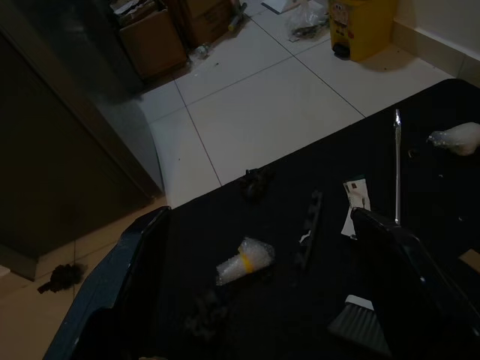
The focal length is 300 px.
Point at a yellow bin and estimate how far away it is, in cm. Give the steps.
Pixel: (361, 22)
Endpoints: (330, 30), (391, 30)
Apparent span = 391 − 330 = 61 px
Actual span ≈ 19.3 cm
Distance = focal length × actual span ÷ apparent span = 300 × 19.3 ÷ 61 = 94.9 cm
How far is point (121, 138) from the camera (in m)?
0.707
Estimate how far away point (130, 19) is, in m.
1.099
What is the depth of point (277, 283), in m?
0.618
